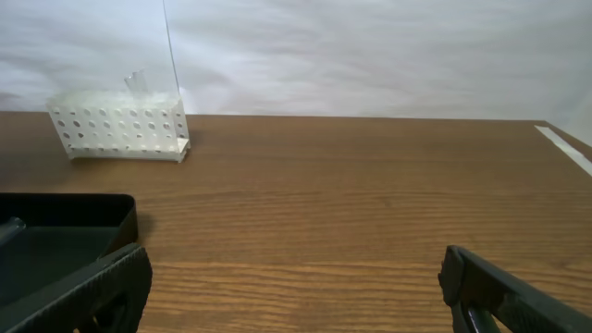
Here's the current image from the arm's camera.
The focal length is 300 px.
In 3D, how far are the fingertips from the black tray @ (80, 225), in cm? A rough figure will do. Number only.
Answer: 34
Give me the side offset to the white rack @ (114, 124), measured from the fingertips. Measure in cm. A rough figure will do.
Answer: left by 27
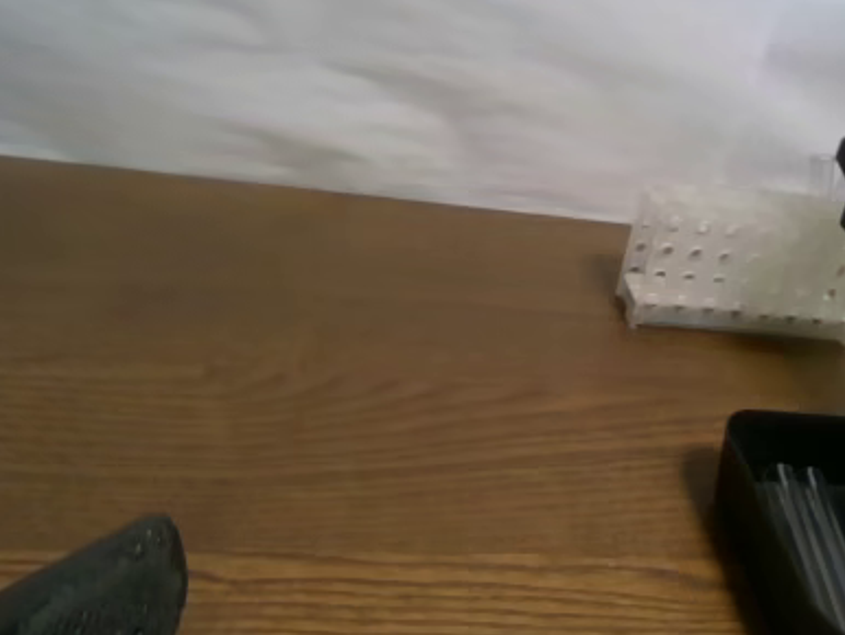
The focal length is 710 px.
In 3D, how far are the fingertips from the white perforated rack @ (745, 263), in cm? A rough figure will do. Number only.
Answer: 43
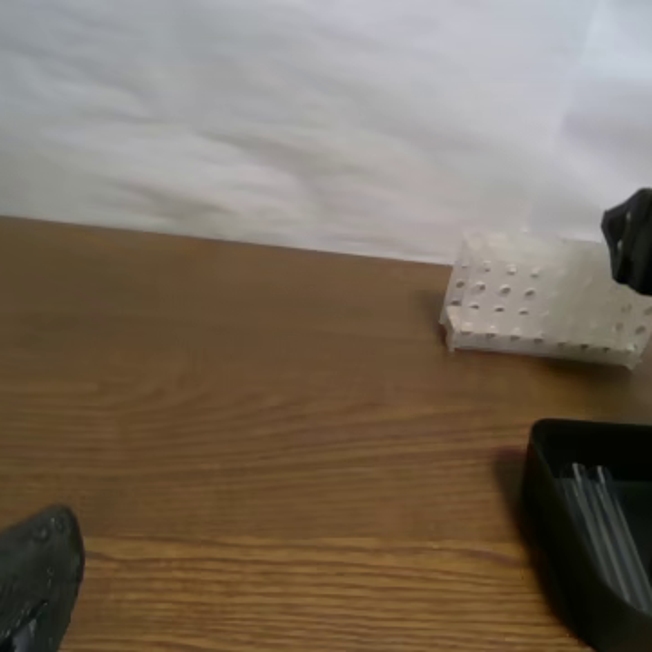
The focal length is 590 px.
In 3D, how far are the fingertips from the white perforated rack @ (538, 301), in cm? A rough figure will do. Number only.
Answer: 43
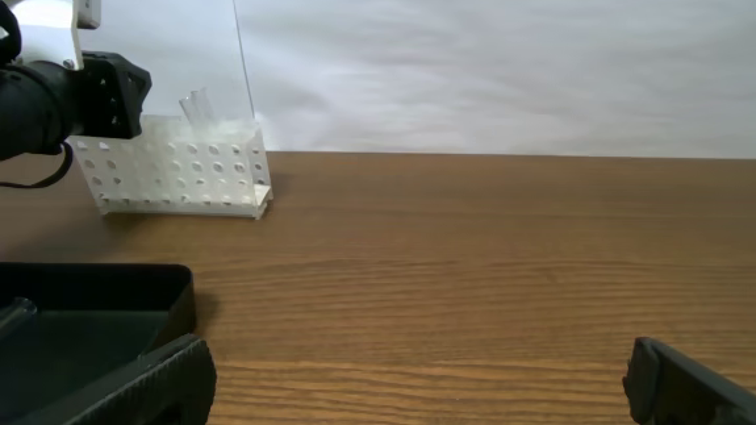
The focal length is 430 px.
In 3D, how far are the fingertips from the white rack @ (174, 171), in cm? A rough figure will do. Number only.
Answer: 44
